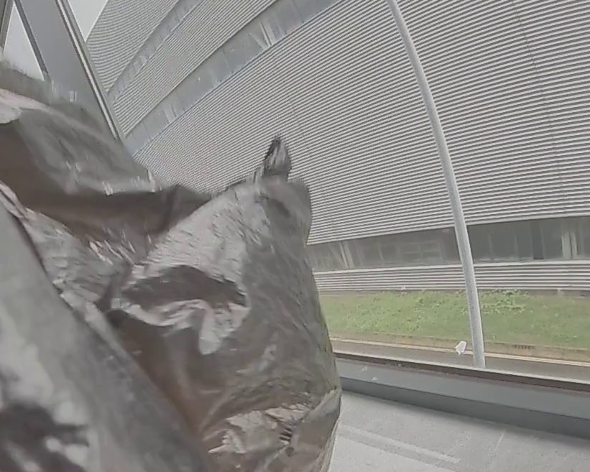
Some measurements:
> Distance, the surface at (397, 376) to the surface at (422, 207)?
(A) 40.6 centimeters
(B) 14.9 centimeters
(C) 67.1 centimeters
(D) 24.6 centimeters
(A)
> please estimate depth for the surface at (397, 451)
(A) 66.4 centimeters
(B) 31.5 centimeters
(A)
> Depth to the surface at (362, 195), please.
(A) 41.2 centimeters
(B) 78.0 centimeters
(B)
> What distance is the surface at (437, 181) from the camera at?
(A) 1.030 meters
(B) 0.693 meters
(B)
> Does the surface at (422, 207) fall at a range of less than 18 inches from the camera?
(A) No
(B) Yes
(A)
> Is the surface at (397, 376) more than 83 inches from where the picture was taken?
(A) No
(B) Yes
(A)
